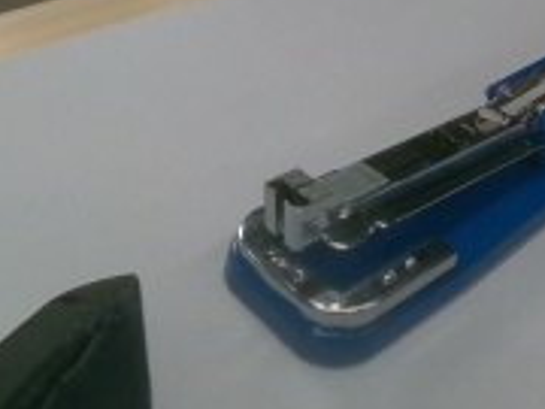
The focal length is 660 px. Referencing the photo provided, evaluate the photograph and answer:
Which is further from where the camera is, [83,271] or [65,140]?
[65,140]

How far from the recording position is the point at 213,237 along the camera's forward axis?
21.6 centimetres

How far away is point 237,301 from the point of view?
19.4cm

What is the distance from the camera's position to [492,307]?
0.609 ft

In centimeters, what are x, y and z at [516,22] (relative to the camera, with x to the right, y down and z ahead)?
(12.4, -9.2, 33.2)

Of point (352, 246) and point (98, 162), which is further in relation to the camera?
point (98, 162)

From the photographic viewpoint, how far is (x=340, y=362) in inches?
6.83

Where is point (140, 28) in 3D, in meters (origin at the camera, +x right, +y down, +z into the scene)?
(-0.062, -0.084, 0.336)

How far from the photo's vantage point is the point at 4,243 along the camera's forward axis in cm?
21.9

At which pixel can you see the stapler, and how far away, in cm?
(431, 213), 19.3 cm

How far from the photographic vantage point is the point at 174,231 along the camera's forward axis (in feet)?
0.720

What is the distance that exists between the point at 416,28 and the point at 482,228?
16.2 centimetres

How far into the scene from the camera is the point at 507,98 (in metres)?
0.216

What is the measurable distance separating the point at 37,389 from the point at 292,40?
0.893ft

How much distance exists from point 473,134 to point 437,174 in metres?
0.021

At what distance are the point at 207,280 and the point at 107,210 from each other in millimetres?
50

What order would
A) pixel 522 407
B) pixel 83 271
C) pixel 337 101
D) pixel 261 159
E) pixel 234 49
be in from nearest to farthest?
1. pixel 522 407
2. pixel 83 271
3. pixel 261 159
4. pixel 337 101
5. pixel 234 49

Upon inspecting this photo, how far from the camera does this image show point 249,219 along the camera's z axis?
0.195 metres
